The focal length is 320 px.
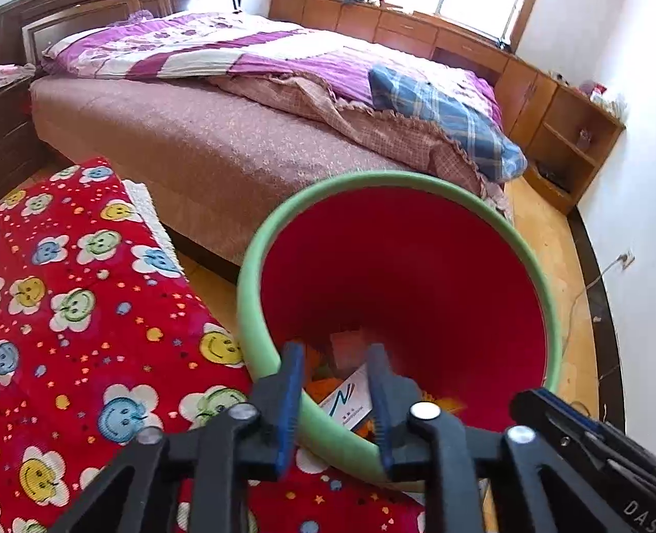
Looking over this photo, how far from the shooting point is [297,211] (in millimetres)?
225

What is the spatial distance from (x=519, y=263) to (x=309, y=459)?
0.752 feet

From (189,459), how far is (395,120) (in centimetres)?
57.4

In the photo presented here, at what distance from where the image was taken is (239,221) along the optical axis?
60.9 centimetres

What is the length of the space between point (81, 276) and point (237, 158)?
1.387 ft

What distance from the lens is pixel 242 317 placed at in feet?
0.509

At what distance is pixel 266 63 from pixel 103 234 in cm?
66.0

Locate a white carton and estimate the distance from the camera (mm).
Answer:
(346, 402), 326 mm

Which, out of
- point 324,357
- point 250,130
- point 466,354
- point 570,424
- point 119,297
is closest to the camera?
point 570,424

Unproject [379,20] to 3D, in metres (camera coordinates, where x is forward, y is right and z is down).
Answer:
(2.092, 0.423, -2.125)

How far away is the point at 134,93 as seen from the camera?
677 mm

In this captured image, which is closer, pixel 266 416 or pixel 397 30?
pixel 266 416

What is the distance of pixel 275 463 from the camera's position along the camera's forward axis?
0.064 m

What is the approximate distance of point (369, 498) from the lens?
0.392 feet

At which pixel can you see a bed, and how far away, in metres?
[241,137], 0.563 metres

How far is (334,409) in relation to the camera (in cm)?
32.0

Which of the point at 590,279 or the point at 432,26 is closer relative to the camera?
the point at 590,279

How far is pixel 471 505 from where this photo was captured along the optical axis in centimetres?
4.4

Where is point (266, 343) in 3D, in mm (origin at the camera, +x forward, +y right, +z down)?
(145, -29, 36)

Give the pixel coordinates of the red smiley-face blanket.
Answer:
[60,317]
